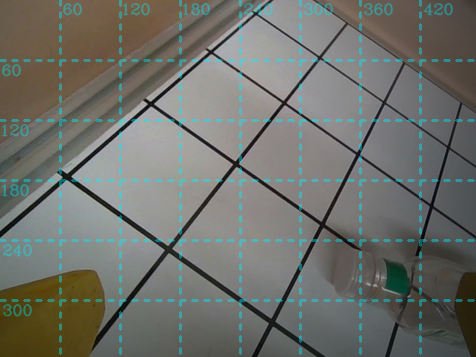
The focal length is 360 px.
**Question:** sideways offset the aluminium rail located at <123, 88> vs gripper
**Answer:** Left 146 millimeters

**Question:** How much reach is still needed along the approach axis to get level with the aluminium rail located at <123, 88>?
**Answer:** Approx. 262 millimeters

